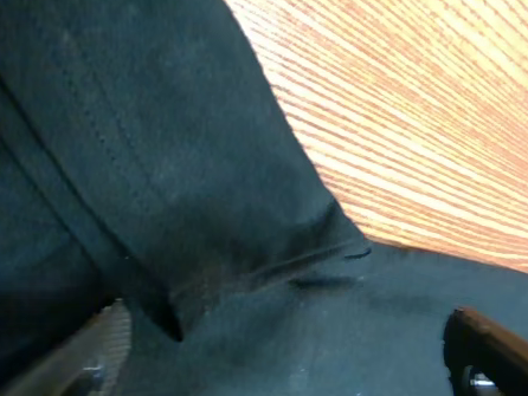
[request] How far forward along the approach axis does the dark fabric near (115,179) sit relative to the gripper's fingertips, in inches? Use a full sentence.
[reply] Along the gripper's pointing direction, the dark fabric near (115,179) lies ahead of the fingertips by 1.0 inches.
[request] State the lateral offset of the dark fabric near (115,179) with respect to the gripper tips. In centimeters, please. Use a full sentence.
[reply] To line the gripper up with the dark fabric near (115,179), it needs to move 4.7 centimeters to the left.
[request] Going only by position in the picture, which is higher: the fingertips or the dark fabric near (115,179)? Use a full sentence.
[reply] The dark fabric near (115,179) is higher in the picture.
